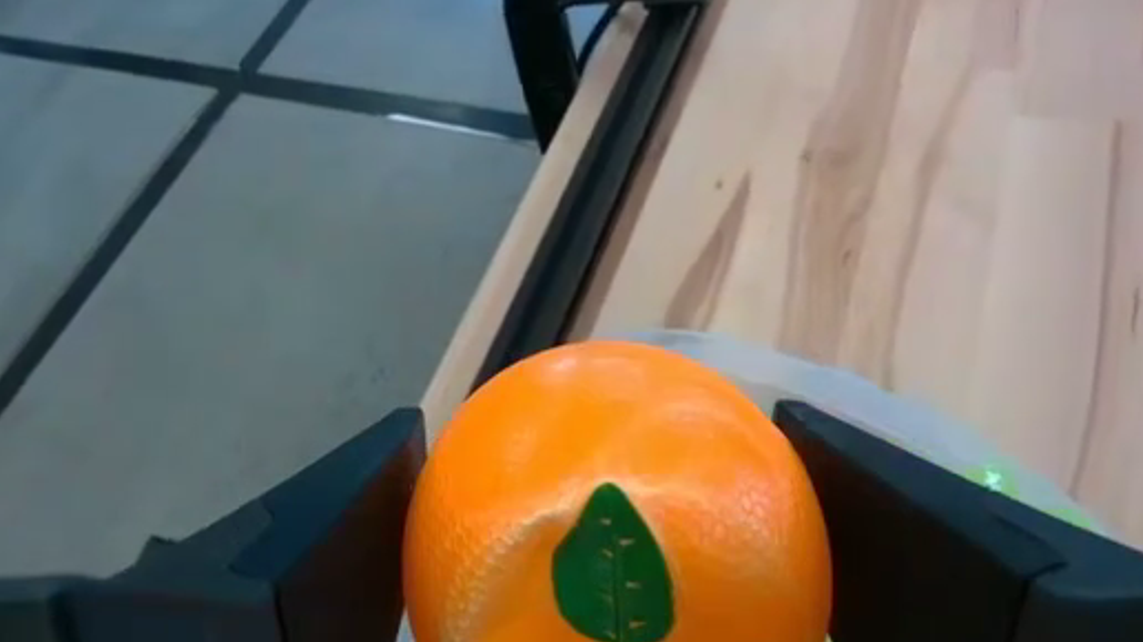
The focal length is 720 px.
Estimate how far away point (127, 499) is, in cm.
125.2
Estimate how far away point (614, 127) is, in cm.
30.7
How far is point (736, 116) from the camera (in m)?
0.32
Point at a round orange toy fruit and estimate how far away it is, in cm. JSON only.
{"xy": [619, 574], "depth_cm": 7.3}
